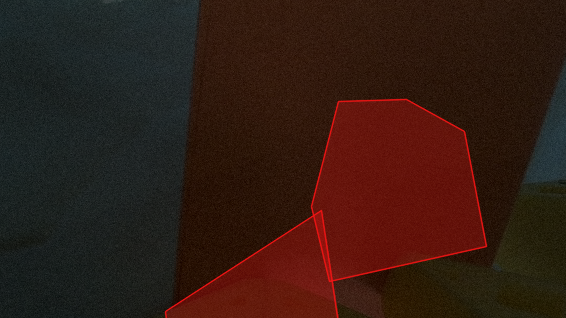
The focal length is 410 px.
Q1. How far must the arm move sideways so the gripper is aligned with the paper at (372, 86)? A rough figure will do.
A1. The sideways correction needed to align the end effector with the paper at (372, 86) is 21 millimeters to the right.

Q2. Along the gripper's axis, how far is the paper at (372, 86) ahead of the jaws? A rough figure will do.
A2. Depth-wise, along the approach, the paper at (372, 86) lies in front of the fingers by 10 millimeters.

